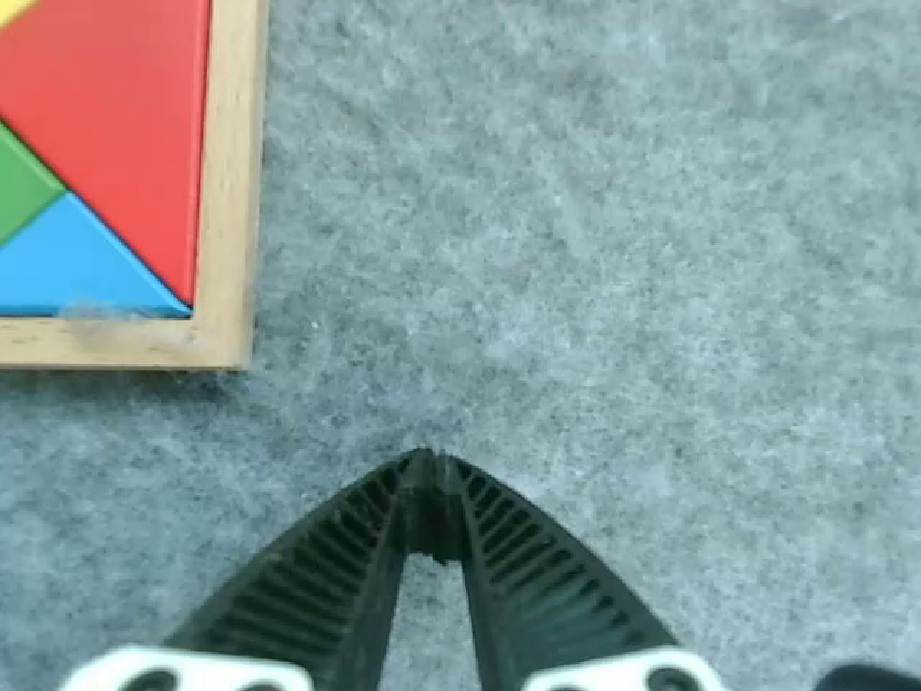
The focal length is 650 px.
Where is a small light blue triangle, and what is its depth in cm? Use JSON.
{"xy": [65, 265], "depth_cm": 12.4}
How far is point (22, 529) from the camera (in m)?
0.12
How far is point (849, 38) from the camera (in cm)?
15.7
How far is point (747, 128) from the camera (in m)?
0.15
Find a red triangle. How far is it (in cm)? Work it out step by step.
Location: (101, 75)
Endpoints: (26, 141), (200, 151)
Span in pixels = sqrt((200 - 26)^2 + (151 - 141)^2) = 174 px
True span ≈ 3.3 cm
Distance from the camera = focal length * true span / span in pixels = 650 * 3.3 / 174 = 12.3 cm
